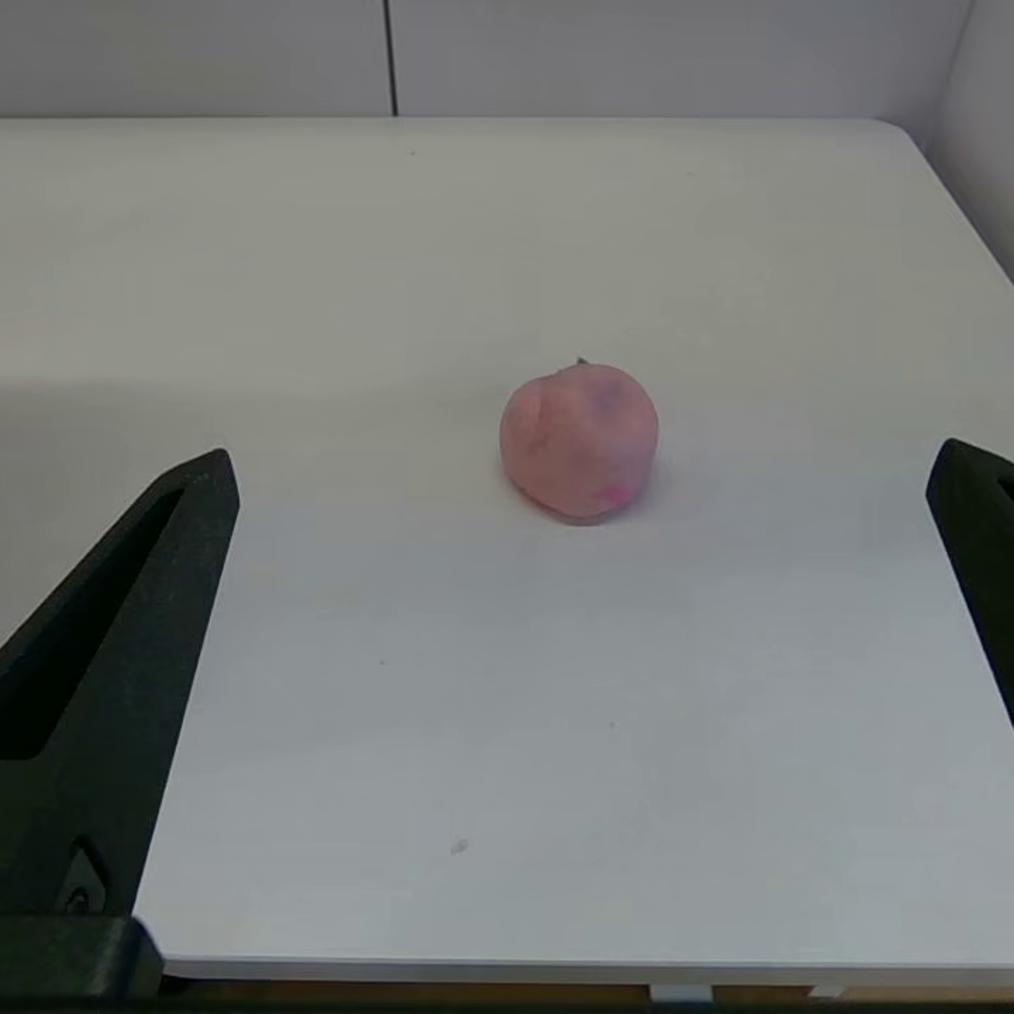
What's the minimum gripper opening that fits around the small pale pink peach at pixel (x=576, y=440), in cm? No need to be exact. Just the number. 7
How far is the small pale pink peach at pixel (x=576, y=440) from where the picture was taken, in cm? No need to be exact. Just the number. 36
